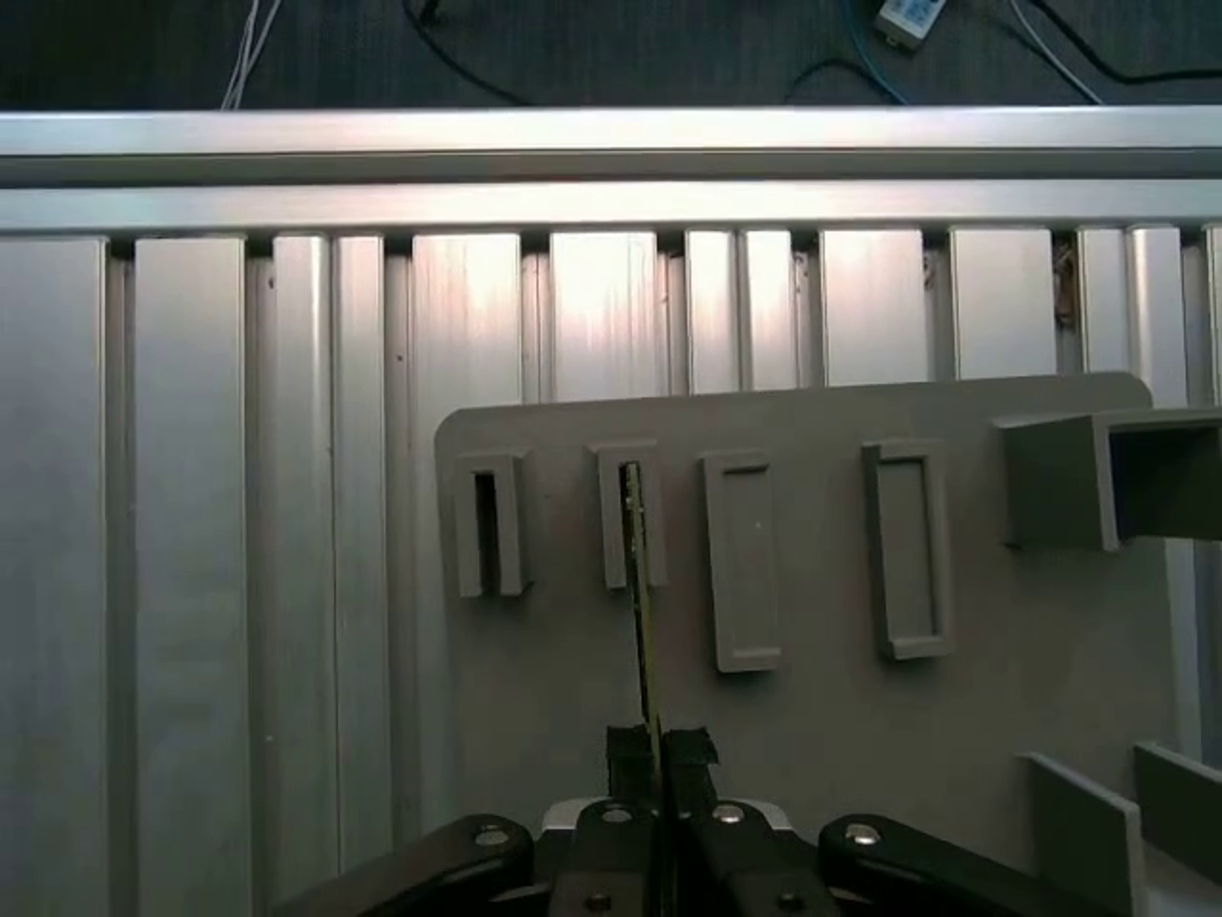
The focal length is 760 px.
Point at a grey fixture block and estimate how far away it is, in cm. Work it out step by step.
Pixel: (905, 476)
Endpoints: (901, 442), (917, 658)
Size in the image = sqrt((917 - 901)**2 + (658 - 442)**2) = 217 px
Real size ~ 5.8 cm
Depth = focal length * real size / size in the image = 760 * 5.8 / 217 = 20.3 cm
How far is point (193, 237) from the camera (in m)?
0.219
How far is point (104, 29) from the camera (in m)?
1.074
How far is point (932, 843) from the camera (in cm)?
10.5
